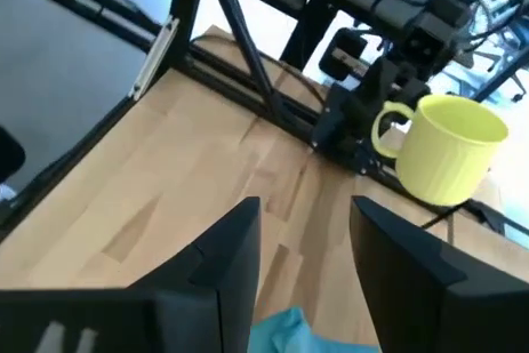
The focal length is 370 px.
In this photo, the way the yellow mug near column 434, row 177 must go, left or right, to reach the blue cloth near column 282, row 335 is left.
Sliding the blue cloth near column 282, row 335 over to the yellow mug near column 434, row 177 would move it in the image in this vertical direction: up.
